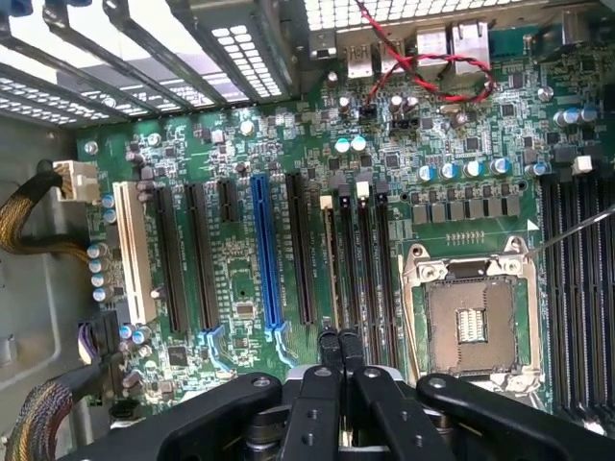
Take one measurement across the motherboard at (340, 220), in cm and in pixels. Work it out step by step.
True span ≈ 27.5 cm
Edges: (88, 222), (543, 219)
Span in the image = √((543 − 88)² + (222 − 219)²) = 455 px
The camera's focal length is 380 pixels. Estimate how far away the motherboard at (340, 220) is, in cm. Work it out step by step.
Distance from the camera = focal length × true span / span in the image = 380 × 27.5 / 455 = 23.0 cm
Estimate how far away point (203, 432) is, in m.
0.084
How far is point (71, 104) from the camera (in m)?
0.192
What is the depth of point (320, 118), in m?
0.222
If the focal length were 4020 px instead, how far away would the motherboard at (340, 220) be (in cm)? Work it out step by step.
Distance from the camera = focal length × true span / span in the image = 4020 × 27.5 / 455 = 243.0 cm
